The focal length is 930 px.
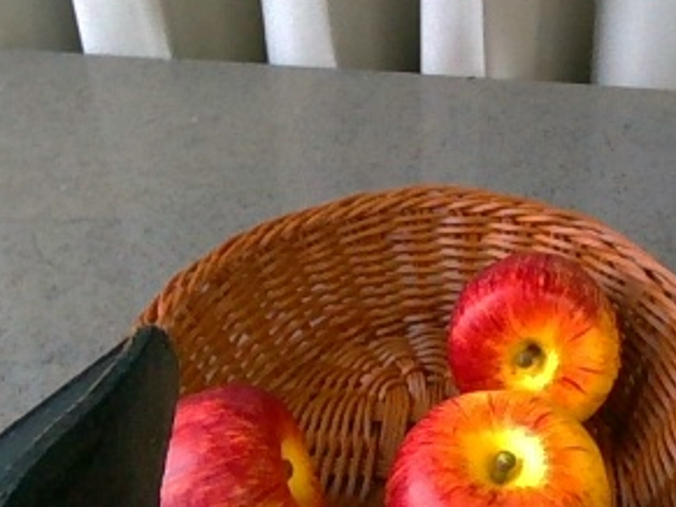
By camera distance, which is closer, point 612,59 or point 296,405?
point 296,405

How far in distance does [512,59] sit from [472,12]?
5.3cm

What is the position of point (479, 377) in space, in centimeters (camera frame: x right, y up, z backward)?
(5.4, -4.7, -35.2)

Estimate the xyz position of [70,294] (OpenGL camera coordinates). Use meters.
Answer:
(-0.138, -0.020, -0.510)

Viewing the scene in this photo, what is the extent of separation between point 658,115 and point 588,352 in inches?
13.60

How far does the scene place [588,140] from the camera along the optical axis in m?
0.602

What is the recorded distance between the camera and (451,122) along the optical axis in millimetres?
633

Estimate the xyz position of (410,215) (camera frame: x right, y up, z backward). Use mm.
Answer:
(34, 18, -435)

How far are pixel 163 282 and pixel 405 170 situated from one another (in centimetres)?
16.7

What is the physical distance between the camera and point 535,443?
0.310m

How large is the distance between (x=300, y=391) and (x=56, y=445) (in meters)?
0.337

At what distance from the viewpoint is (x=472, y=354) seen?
352mm

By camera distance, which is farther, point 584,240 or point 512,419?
point 584,240

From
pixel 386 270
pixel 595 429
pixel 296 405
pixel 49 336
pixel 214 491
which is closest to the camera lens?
pixel 214 491

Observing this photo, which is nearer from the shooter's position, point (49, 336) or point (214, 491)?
point (214, 491)

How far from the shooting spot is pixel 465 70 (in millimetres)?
679

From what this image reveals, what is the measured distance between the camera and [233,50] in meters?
0.747

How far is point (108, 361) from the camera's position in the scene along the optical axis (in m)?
0.095

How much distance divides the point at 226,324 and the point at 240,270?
0.024 meters

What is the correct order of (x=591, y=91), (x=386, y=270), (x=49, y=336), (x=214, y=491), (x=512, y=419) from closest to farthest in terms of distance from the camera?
(x=214, y=491), (x=512, y=419), (x=386, y=270), (x=49, y=336), (x=591, y=91)

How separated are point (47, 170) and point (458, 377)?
1.166 ft

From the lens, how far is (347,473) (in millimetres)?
377

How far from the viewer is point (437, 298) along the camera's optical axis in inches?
17.43
